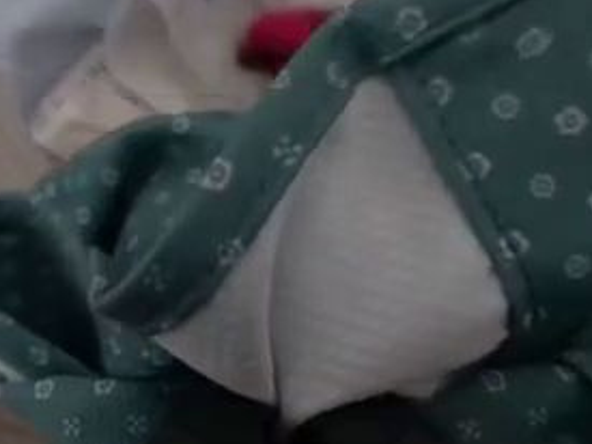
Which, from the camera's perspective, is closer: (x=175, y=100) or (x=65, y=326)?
(x=65, y=326)

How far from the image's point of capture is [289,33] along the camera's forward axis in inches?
14.88

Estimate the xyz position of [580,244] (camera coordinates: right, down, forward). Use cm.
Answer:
(3.6, 0.3, 9.3)

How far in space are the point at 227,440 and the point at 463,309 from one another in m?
0.037

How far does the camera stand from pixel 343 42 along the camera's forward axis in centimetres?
9.3

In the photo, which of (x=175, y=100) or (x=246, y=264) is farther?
(x=175, y=100)

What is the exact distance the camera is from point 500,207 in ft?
0.303

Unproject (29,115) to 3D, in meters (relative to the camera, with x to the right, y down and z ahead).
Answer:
(-0.154, -0.061, 0.387)

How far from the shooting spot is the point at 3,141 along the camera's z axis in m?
0.231

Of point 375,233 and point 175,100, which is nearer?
point 375,233

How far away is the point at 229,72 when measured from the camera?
0.381 metres

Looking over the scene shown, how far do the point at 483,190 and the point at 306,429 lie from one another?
0.038 metres

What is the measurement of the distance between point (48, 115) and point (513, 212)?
1.096ft

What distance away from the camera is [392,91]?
0.309 feet

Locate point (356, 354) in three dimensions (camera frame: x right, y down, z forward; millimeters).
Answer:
(7, 16, 87)

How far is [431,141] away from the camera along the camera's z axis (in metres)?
0.093

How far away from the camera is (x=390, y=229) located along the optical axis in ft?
0.299

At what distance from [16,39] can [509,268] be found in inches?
13.76

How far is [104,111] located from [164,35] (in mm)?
52

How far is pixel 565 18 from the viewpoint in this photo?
94mm

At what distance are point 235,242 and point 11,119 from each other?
0.582 ft
